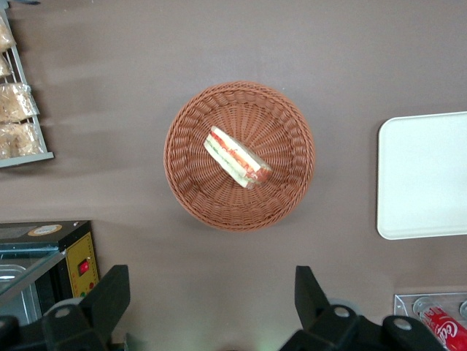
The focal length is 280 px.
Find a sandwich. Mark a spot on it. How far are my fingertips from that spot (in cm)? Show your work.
Where the fingertips would meet: at (214, 270), depth ≈ 16.3 cm
Sandwich: at (238, 156), depth ≈ 50.0 cm
Ahead = object depth − fingertip depth = 50.0 − 16.3 = 33.7 cm
Right of the fingertips ≈ 1.7 cm
Down from the fingertips ≈ -9.2 cm
Distance = √(ahead² + right² + down²) = √(33.7² + 1.7² + (-9.2)²) = 35.0 cm
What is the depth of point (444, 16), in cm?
53.9
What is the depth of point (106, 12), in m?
0.55
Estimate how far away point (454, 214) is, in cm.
61.6
